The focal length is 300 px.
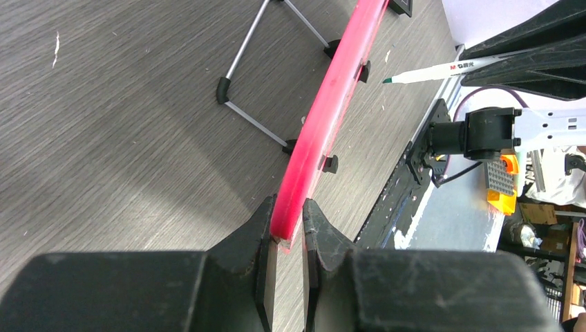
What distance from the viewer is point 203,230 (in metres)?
0.28

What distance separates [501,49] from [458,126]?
37.9 cm

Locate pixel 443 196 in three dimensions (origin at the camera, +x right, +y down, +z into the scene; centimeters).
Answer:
(32.6, 6.2, 64.3)

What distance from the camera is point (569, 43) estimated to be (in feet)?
0.55

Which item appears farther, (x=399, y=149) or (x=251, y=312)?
(x=399, y=149)

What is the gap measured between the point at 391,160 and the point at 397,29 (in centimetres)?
23.0

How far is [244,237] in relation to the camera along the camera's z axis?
0.09 meters

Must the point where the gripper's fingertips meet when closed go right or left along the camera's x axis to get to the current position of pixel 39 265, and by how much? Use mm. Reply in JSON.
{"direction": "left", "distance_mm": 26}

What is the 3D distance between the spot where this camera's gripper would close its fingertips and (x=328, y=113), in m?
0.05

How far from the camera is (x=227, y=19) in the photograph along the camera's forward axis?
29.6 centimetres

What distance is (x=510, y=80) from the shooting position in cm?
20.4

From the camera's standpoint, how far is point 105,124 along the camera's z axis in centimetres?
22.7

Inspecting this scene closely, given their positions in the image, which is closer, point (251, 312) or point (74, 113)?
point (251, 312)

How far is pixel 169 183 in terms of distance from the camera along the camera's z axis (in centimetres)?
26.0

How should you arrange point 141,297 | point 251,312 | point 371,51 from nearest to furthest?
point 141,297 < point 251,312 < point 371,51

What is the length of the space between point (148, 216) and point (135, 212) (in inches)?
0.43

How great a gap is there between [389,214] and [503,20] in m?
0.52

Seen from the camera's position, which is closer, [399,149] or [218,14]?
[218,14]

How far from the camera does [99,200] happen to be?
0.736 ft

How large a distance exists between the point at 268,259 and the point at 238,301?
4.2cm

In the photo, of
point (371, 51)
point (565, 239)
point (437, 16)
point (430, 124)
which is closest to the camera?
point (371, 51)

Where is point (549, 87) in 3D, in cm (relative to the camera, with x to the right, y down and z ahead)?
(17.9, -5.6, 20.6)

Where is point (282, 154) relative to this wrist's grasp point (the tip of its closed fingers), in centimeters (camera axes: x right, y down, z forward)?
(-1.0, -3.3, 19.9)

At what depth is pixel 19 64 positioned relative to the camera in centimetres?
19.4

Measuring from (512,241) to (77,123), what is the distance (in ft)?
11.53

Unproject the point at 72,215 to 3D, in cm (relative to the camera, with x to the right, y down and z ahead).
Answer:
(-15.9, 3.4, 21.3)

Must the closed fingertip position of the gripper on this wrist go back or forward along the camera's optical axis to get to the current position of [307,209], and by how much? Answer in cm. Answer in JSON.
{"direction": "back", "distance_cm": 2.8}
